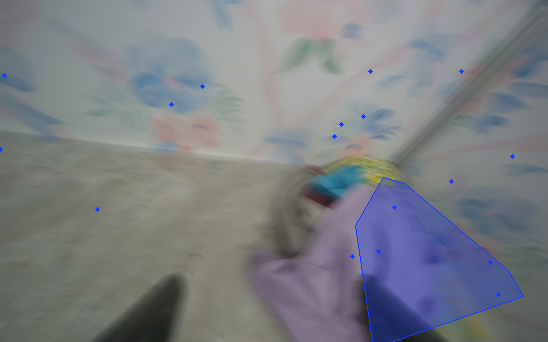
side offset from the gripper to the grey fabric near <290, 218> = right 4.3 centimeters
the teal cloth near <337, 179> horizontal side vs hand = right
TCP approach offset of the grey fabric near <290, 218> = 22.9 centimeters
